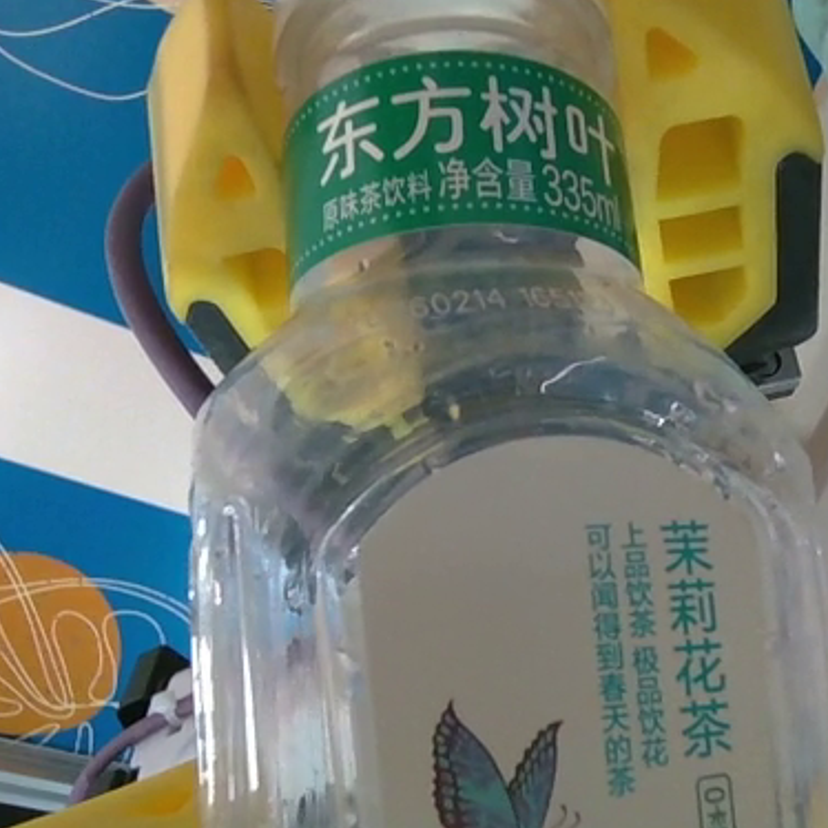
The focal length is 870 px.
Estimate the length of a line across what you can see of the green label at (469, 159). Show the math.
Actual span ≈ 3.5 cm
Edge pixels: (286, 168), (622, 153)
Span in pixels = √((622 - 286)² + (168 - 153)²) = 336 px
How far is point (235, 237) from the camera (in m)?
0.108
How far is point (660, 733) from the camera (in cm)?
6.2
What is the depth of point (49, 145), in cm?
55.5
